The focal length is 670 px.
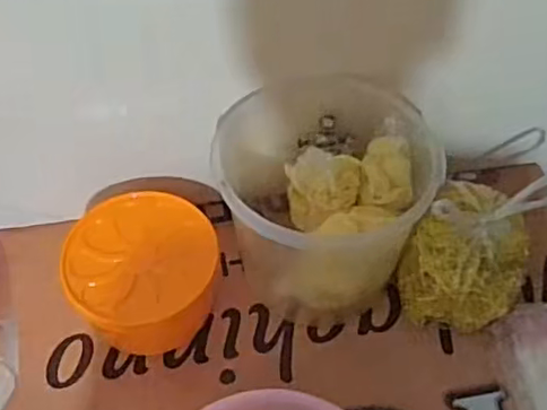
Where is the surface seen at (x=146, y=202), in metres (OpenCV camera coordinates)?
(-0.166, -0.003, 0.865)

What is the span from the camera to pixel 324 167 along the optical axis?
81.5 cm

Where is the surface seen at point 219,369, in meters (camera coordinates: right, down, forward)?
(-0.069, 0.212, 0.857)

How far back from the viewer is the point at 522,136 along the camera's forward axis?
1.00 meters

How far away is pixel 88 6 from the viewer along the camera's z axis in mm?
775

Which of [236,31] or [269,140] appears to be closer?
[236,31]

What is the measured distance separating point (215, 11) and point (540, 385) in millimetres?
592

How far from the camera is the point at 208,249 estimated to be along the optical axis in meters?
0.84

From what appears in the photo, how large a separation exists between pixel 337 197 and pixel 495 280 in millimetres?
223

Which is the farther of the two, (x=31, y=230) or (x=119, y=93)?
(x=31, y=230)

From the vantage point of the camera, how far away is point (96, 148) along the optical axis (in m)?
0.86

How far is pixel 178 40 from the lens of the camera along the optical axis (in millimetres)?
806

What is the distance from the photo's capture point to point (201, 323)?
2.909 feet

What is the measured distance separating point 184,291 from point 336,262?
0.20m

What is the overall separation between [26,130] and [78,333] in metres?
0.28

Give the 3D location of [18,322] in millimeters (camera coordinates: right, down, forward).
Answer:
(-342, 158, 880)

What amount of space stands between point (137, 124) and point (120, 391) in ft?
1.11

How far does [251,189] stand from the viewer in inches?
36.84

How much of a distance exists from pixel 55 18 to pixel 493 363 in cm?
67.3

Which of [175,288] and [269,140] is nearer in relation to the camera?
[175,288]

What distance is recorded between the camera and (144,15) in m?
0.79
